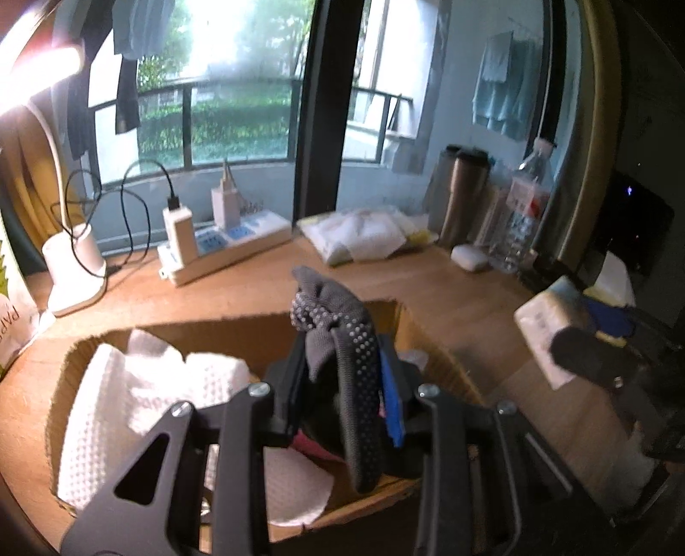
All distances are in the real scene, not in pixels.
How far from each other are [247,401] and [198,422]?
0.74 inches

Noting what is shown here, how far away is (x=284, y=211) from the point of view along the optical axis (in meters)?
0.55

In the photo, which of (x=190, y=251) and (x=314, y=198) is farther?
(x=314, y=198)

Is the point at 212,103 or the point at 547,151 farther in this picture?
the point at 212,103

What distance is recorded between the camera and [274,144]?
0.44 meters

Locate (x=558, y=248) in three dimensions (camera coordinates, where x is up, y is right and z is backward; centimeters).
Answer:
(8.7, 68.6, -60.7)

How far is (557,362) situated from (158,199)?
0.54 metres

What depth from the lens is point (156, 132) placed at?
1.047ft

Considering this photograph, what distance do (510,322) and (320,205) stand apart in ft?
1.26

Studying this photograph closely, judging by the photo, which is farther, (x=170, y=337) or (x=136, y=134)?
(x=136, y=134)

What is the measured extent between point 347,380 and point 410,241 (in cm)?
31.6

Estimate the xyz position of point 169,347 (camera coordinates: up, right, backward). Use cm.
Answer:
(-4.7, -11.3, -14.3)

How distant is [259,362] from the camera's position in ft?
0.58

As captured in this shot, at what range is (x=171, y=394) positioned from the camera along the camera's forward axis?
111 millimetres

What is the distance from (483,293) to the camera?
1.066 ft

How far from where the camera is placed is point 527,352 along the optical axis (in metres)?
0.24

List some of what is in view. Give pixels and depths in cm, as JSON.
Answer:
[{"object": "cardboard box", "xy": [240, 329], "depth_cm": 16.1}, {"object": "tissue pack", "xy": [548, 329], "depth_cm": 8.8}]

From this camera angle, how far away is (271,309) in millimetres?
267
